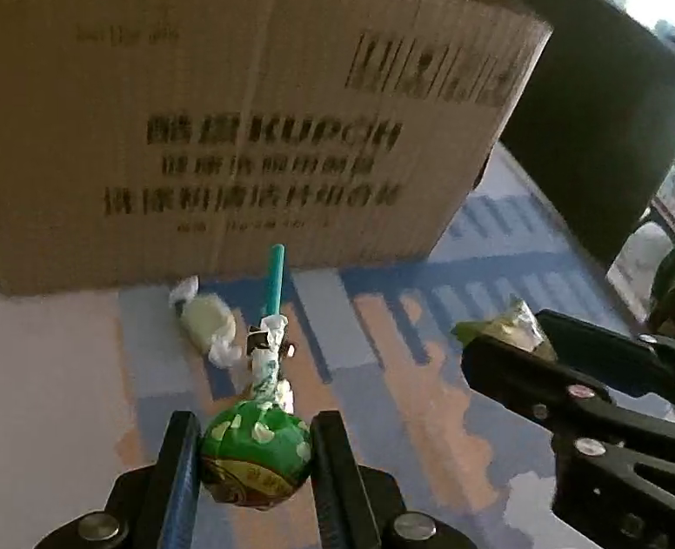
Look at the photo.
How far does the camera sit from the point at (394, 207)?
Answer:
Somewhere near 257 mm.
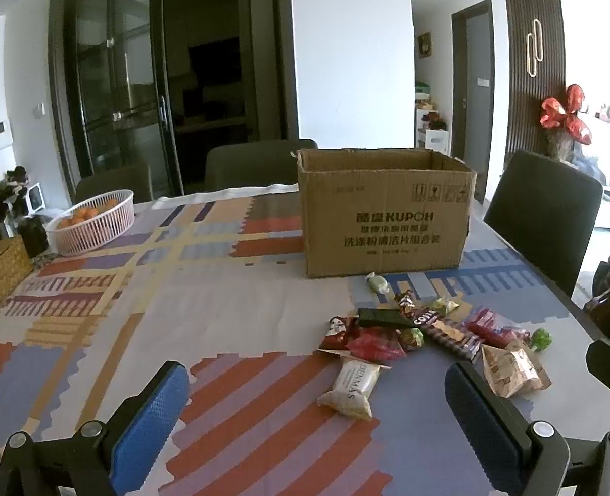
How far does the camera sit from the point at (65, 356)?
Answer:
Somewhere near 305 mm.
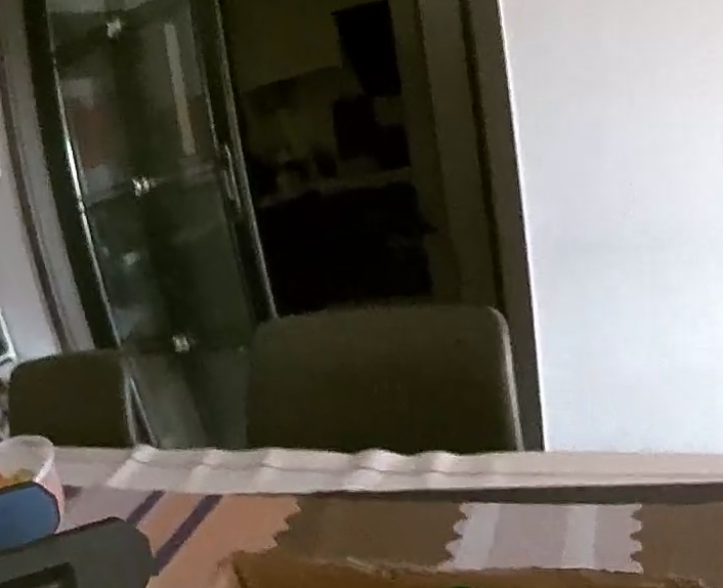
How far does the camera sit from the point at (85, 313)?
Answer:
Somewhere near 2045 mm.
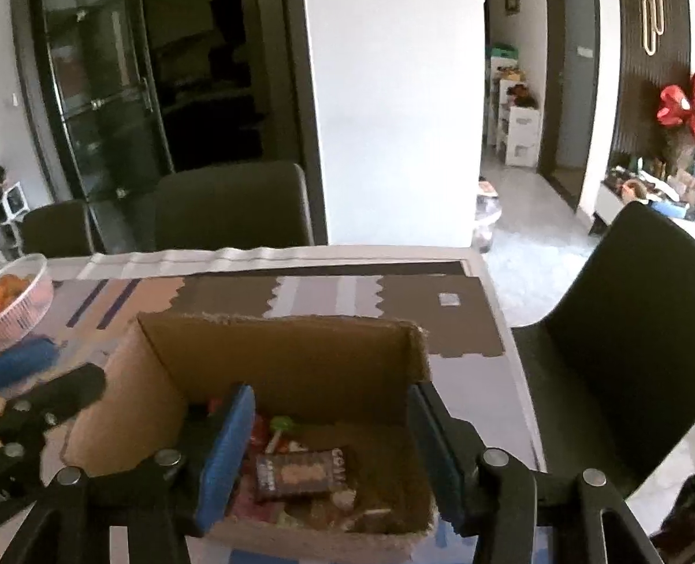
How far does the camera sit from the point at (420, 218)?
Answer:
Somewhere near 1398 mm.
